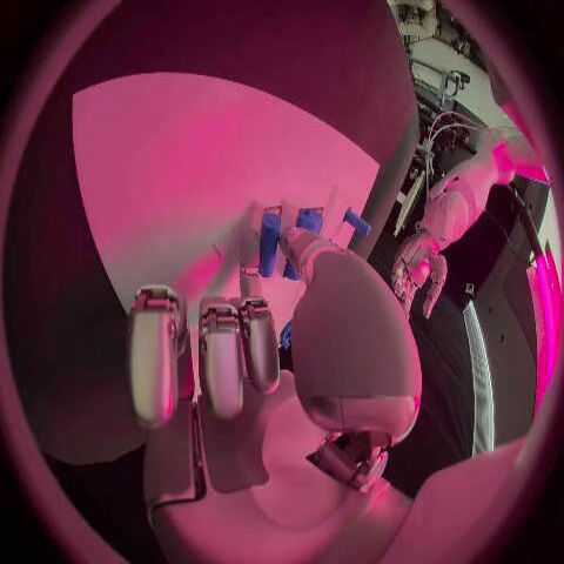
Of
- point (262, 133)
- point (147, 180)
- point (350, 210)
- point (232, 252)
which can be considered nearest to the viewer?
point (147, 180)

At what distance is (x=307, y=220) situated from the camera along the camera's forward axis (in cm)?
13.2

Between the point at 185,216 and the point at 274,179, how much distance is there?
0.072m

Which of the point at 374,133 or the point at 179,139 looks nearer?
the point at 179,139

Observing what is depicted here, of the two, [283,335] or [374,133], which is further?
[283,335]

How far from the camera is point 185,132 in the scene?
0.062 m

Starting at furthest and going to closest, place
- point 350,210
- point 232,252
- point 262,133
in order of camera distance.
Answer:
point 350,210, point 232,252, point 262,133

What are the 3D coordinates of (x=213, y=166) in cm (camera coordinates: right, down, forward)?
(-3.9, -5.7, 8.3)

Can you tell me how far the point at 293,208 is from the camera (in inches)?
5.13

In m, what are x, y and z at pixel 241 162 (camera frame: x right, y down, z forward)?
(-0.024, -0.064, 0.094)

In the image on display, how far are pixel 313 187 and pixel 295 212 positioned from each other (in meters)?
0.043

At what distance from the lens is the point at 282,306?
0.857ft

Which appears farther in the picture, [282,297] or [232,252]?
[282,297]

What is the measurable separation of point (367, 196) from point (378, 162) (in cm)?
6.0

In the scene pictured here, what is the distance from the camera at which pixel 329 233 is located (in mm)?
220

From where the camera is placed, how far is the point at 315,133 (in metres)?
0.115

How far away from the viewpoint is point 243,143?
0.087 m

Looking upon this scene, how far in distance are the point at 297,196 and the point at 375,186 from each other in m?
0.244

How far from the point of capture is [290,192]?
0.136 m

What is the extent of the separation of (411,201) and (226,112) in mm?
1788

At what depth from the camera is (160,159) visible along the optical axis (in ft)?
0.200

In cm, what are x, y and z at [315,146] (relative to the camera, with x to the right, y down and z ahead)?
(3.6, -10.0, 12.3)

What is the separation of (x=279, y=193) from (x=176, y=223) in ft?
0.276
